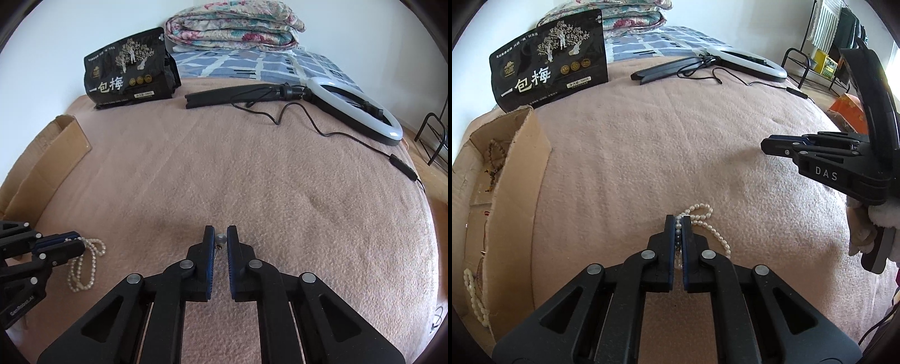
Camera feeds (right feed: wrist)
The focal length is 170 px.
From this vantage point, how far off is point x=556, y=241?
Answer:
Its depth is about 113 millimeters.
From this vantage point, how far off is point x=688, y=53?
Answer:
Its depth is about 436 millimeters.
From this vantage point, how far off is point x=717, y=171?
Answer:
Its depth is about 165 millimeters.
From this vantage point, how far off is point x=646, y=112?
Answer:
Its depth is about 213 millimeters.
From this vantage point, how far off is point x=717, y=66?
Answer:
Its depth is about 349 millimeters.
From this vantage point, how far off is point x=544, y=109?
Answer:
Its depth is about 220 millimeters.
